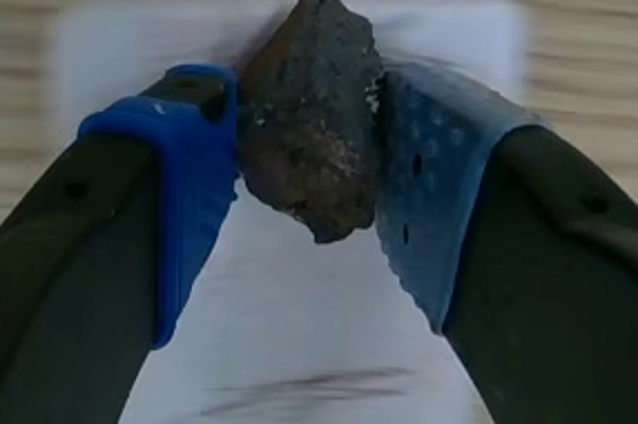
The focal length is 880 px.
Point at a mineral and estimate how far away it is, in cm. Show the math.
Position in the image: (308, 119)
Opposite edges: (240, 115), (376, 120)
Span in the image = √((376 - 240)² + (120 - 115)²) = 136 px
Real span ≈ 2.0 cm
Distance = focal length × real span / span in the image = 880 × 2.0 / 136 = 12.9 cm
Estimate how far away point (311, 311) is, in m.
0.13
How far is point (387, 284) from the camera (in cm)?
12.7
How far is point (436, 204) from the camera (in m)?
0.12
